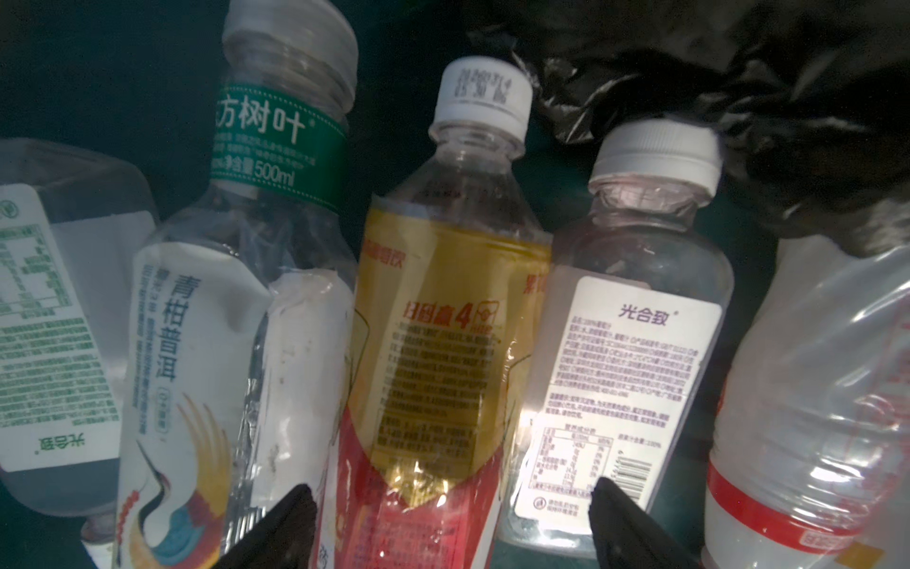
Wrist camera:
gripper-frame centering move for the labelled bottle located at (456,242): Right by 0.3 cm and up by 6.3 cm.
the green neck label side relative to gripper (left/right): Left.
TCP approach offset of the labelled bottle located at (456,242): 2.4 cm.
